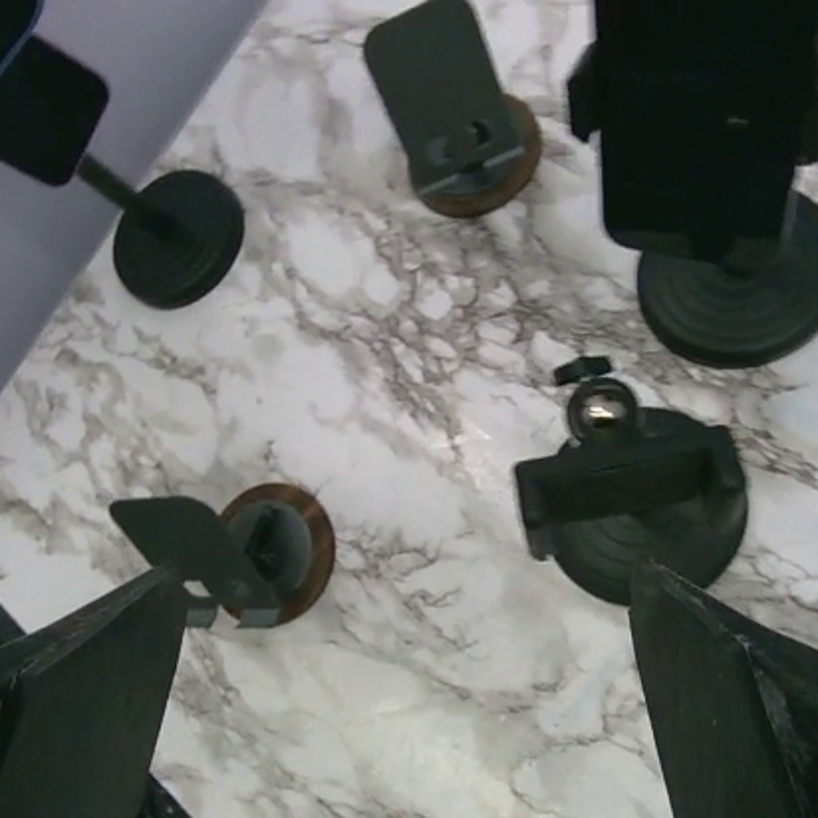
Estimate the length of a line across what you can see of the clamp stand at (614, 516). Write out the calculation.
Physical size ≈ 11.1 cm
Edge pixels: (576, 583), (675, 411)
Apparent size = √((675 − 576)² + (583 − 411)²) = 198 px
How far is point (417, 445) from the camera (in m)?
0.495
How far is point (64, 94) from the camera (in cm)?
42.6
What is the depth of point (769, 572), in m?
0.409
